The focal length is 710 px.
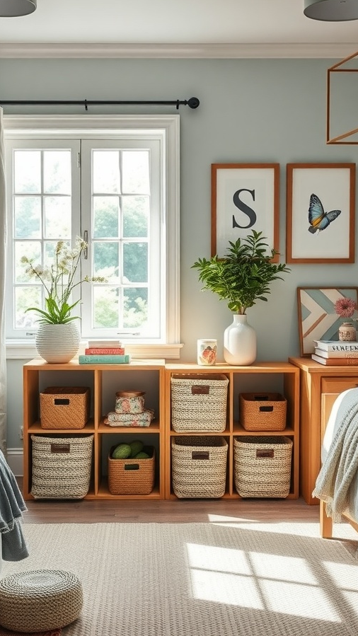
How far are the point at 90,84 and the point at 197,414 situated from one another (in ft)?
6.91

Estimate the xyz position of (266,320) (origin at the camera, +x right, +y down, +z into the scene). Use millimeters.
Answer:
(547, 13, 4424)

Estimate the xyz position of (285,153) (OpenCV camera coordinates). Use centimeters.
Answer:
(66, -102, 439)

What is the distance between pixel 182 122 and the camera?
4.36 metres

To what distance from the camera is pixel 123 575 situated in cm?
294

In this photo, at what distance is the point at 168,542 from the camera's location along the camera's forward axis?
3320mm

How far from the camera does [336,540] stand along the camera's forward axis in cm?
336

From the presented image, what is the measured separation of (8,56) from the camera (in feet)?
14.1

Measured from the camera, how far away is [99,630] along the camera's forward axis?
8.03 ft

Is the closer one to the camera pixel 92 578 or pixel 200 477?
pixel 92 578

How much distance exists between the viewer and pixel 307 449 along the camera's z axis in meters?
3.99

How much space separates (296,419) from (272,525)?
719 millimetres

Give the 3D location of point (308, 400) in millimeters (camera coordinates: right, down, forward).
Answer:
(725, 462, 3945)

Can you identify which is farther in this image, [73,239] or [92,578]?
[73,239]

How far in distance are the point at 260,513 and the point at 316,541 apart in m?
0.51

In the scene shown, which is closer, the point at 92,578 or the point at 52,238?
the point at 92,578

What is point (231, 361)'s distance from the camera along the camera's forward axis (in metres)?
4.16

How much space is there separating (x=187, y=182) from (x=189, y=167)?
97mm

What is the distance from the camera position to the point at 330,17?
2694 mm

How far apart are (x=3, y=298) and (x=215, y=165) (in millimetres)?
1519

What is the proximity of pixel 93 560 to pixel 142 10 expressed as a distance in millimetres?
2768
